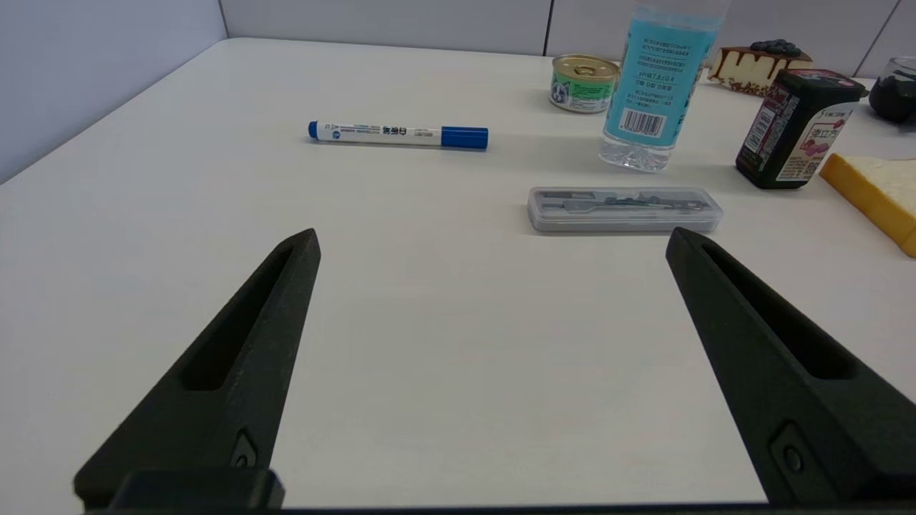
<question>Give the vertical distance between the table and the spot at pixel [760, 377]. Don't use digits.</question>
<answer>Eleven centimetres.</answer>
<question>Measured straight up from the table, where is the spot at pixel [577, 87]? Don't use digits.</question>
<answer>Two centimetres.</answer>
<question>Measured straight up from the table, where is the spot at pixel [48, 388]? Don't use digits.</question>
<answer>Zero centimetres.</answer>
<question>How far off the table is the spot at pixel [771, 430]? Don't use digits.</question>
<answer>Ten centimetres.</answer>
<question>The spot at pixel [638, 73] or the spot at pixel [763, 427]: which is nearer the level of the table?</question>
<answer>The spot at pixel [638, 73].</answer>
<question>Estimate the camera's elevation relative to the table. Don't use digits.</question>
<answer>Seventeen centimetres.</answer>
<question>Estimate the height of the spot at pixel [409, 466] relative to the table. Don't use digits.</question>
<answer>Zero centimetres.</answer>
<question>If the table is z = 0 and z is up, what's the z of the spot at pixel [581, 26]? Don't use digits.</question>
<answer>Four centimetres.</answer>
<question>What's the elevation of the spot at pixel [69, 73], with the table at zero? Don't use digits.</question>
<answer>Four centimetres.</answer>
